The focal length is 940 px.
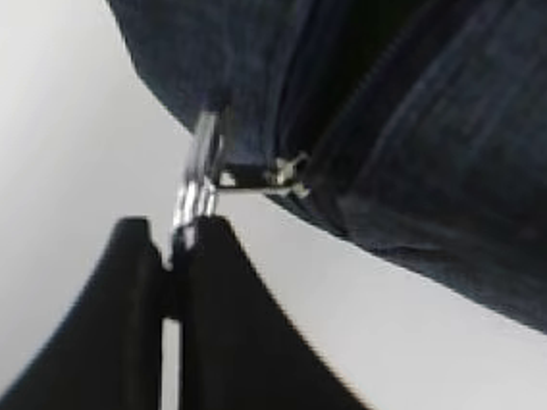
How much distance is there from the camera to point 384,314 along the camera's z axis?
30.2 cm

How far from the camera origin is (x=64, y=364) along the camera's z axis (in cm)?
8.5

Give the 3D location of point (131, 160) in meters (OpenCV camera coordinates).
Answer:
(-0.055, -0.017, 0.365)

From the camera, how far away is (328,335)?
310mm

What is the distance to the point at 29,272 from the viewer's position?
0.38 m

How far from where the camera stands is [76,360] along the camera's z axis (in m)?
0.09

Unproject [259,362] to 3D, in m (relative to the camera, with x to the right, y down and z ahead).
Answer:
(-0.001, 0.014, 0.086)

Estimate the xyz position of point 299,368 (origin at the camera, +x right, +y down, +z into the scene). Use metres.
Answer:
(0.002, 0.014, 0.087)

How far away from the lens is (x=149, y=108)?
14.40 inches

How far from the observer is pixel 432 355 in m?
0.29

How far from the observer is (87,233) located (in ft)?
1.21

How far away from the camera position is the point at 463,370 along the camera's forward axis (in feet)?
0.94
